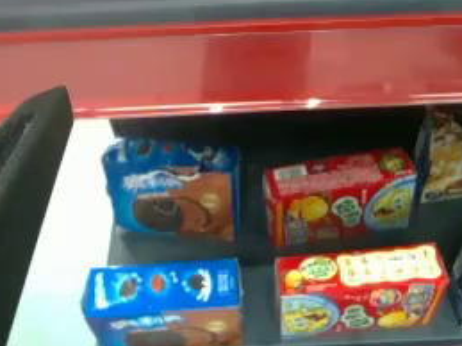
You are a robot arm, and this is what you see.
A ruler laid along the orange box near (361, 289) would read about 144 millimetres.
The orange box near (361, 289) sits 498 millimetres from the camera.
